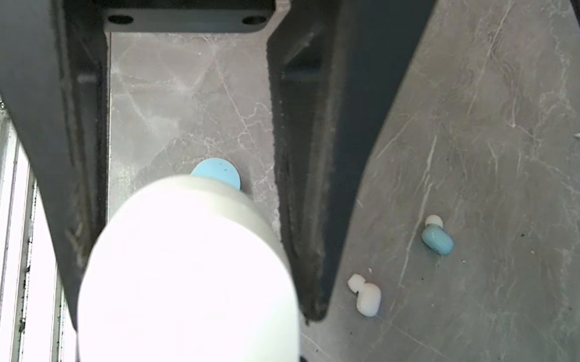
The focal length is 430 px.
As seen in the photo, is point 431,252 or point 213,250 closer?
point 213,250

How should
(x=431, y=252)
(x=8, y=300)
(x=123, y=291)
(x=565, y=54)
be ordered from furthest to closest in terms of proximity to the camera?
1. (x=565, y=54)
2. (x=431, y=252)
3. (x=8, y=300)
4. (x=123, y=291)

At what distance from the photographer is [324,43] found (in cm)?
9.1

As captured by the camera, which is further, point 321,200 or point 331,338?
point 331,338

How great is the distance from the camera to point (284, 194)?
120mm

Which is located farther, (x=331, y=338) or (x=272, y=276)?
(x=331, y=338)

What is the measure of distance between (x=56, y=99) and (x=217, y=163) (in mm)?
264

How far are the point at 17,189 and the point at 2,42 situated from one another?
316 millimetres

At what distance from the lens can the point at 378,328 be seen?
340mm

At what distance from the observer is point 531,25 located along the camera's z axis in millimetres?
452

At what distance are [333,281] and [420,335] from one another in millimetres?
265

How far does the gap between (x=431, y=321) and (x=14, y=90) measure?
333 mm

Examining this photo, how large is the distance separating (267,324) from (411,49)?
0.055 metres

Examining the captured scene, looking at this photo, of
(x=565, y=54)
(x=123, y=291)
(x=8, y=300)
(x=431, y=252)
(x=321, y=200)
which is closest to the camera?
(x=123, y=291)

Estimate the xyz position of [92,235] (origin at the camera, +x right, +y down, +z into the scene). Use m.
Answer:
(-0.042, 0.011, 0.085)

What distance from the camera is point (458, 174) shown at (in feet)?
1.278

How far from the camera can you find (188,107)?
1.215 feet

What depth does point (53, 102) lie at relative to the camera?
0.231ft

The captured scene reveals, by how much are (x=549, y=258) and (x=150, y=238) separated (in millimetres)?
374

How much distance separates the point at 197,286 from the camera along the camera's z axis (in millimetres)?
73

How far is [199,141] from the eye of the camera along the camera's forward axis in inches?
14.26

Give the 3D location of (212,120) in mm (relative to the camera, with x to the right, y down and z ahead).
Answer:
(-70, -50, 370)

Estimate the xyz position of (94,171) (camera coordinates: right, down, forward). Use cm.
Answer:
(-4.2, -0.2, 8.6)
